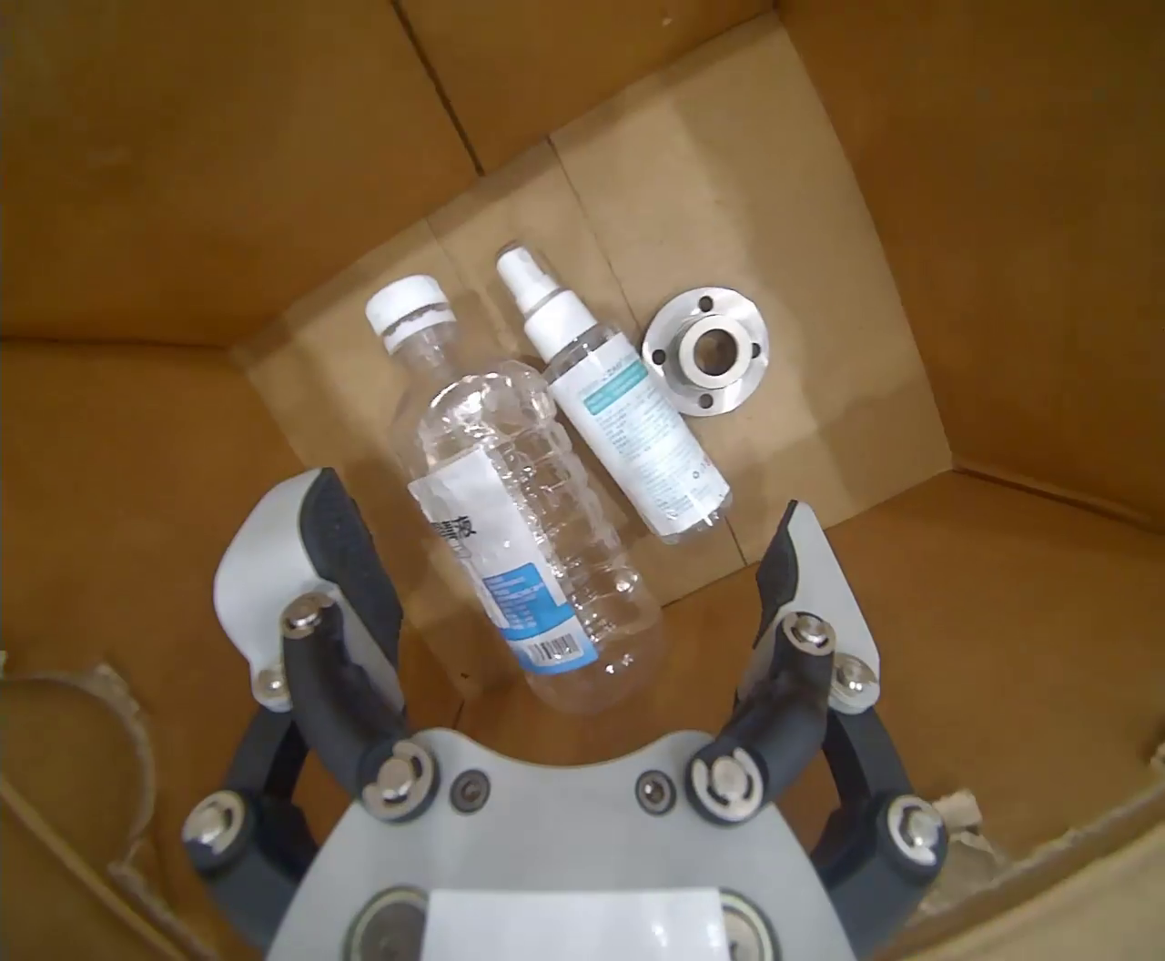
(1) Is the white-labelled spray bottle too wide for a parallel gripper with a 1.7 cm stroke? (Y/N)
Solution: Y
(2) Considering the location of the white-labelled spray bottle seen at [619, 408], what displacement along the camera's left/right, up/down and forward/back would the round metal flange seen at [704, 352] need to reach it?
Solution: 4.2 cm left, 3.0 cm down, 2.3 cm back
